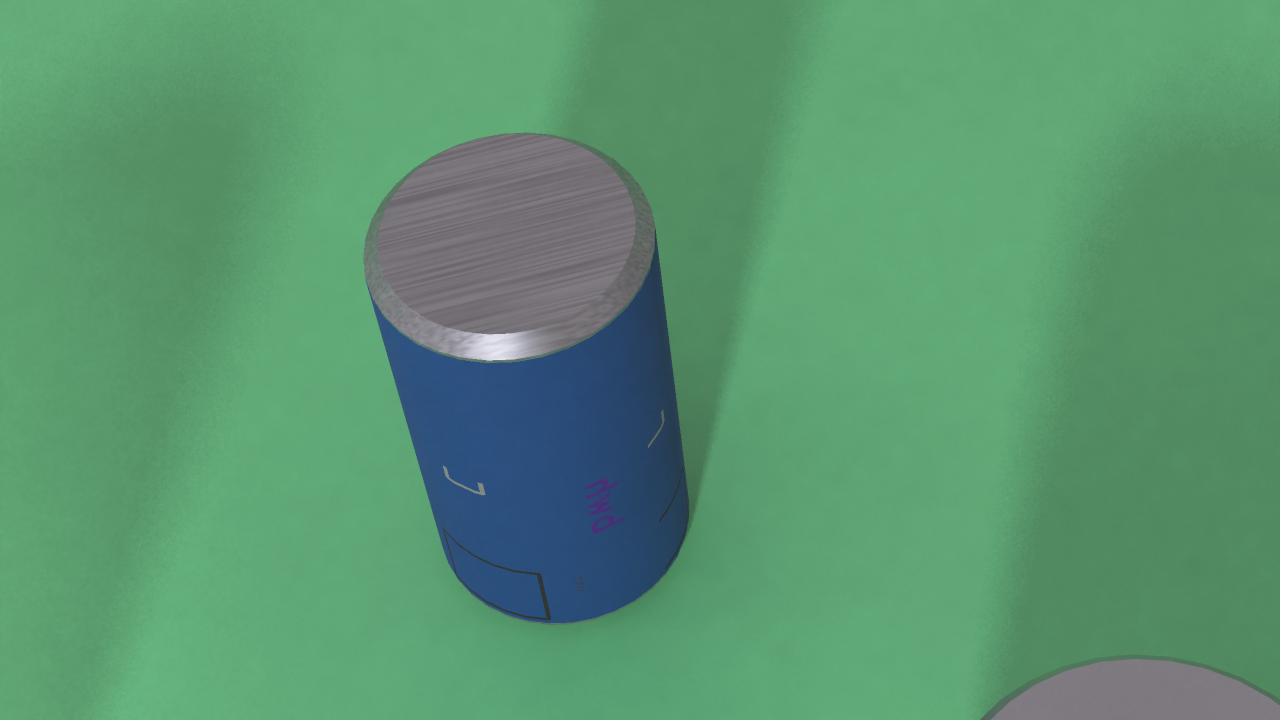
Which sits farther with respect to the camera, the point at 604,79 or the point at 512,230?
the point at 604,79

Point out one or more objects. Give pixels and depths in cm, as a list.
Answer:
- can (534,372): 50.2 cm

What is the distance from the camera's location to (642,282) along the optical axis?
1.665 feet

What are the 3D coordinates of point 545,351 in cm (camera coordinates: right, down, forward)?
(-2.0, -0.2, 49.8)

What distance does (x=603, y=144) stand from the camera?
27.21 inches

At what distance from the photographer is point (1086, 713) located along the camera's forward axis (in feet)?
1.31

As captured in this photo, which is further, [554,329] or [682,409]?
[682,409]

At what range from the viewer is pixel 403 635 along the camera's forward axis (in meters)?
0.60

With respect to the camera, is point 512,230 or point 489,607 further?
point 489,607

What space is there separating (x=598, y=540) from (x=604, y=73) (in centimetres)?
19.8

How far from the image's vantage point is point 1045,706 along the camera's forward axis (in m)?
0.40

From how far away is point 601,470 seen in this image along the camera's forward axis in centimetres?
54.0

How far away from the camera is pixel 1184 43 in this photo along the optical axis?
69.6cm

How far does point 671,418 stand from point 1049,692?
17.5 centimetres

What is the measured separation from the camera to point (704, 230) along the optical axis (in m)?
0.67

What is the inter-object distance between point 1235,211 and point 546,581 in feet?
0.76

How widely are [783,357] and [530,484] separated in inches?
4.90

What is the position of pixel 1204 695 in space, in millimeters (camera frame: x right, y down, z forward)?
(98, 58, 400)
